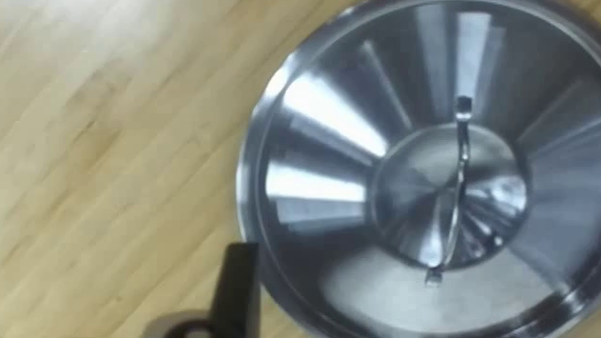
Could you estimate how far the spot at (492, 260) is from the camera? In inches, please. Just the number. 8.0
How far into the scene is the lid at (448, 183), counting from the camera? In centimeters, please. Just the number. 19.4
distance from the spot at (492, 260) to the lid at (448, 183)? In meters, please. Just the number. 0.029
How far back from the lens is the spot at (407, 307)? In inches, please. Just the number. 8.3
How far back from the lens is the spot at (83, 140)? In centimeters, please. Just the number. 19.6
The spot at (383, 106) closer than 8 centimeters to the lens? no
